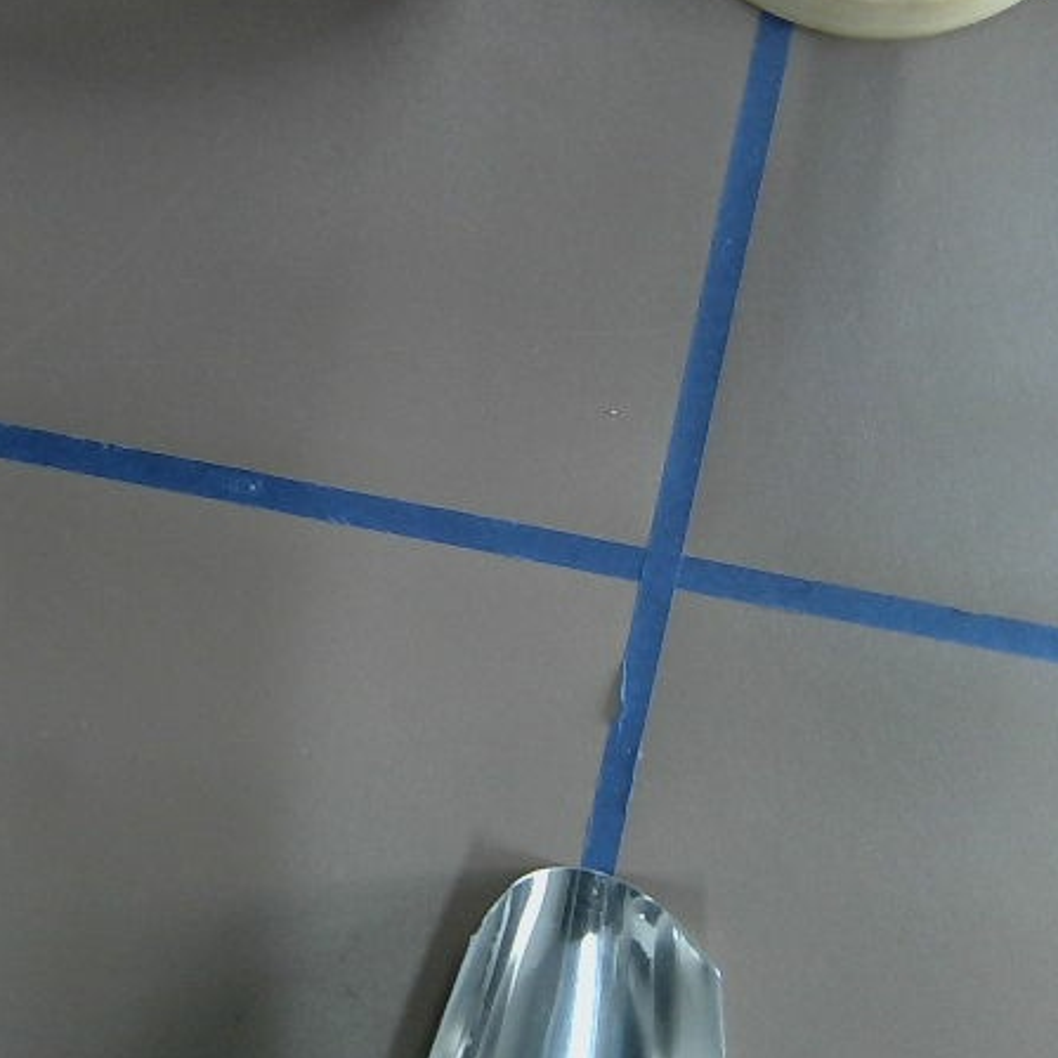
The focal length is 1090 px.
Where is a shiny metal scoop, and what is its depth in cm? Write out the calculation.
Location: (582, 974)
Endpoints: (464, 965), (712, 965)
Span in pixels = 712 - 464 = 248 px
Physical span: about 7.3 cm
Depth = focal length * physical span / span in pixels = 1090 * 7.3 / 248 = 32.1 cm
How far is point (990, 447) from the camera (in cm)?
31.6
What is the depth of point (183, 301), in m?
0.31
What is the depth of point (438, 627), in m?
0.32
